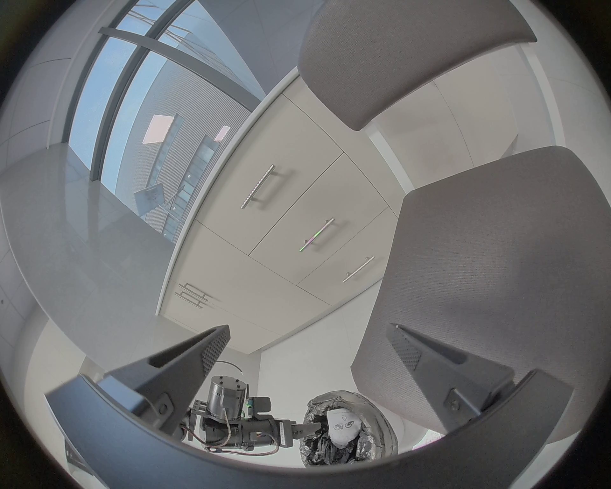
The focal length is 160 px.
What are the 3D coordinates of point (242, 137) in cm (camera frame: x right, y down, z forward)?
(-15.8, -27.1, 35.9)

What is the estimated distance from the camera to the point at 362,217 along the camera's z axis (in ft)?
1.649

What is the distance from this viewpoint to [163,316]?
2.538ft

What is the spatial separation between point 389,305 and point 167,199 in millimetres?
1358

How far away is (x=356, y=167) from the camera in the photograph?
16.48 inches

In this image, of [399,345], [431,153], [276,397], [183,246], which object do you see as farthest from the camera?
[276,397]

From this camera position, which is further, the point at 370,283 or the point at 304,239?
the point at 370,283

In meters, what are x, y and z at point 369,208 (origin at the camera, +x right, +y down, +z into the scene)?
(0.199, -0.113, 0.487)

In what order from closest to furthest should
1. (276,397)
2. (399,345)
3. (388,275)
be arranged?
(399,345) → (388,275) → (276,397)

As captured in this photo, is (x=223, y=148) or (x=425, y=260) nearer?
(x=425, y=260)

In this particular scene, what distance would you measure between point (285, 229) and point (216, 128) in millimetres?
793

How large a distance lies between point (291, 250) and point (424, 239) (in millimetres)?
411

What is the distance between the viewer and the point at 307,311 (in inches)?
29.55

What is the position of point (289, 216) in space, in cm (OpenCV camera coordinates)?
(-4.7, -8.4, 49.1)

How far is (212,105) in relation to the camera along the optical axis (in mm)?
673

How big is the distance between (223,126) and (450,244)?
1.091m

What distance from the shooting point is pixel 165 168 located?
0.820m

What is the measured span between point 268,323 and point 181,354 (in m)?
0.844

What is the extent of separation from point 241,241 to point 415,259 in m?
0.491

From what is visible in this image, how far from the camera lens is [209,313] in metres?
0.743

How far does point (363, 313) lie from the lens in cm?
70.6

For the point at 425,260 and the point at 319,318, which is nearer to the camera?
the point at 425,260

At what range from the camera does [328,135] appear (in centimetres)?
37.4
